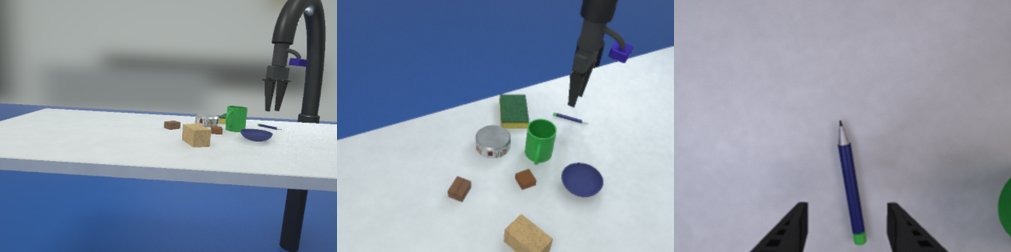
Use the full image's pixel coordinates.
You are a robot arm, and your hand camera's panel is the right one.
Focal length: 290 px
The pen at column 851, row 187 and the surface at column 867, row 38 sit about 11.2 cm from each other.
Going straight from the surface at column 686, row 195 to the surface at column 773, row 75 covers 11.4 cm.
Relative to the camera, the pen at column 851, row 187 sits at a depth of 21.9 cm.
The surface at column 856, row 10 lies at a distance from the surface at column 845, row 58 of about 3.6 cm.
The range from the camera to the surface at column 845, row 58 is 21.6 cm.
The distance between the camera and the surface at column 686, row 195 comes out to 23.0 cm.
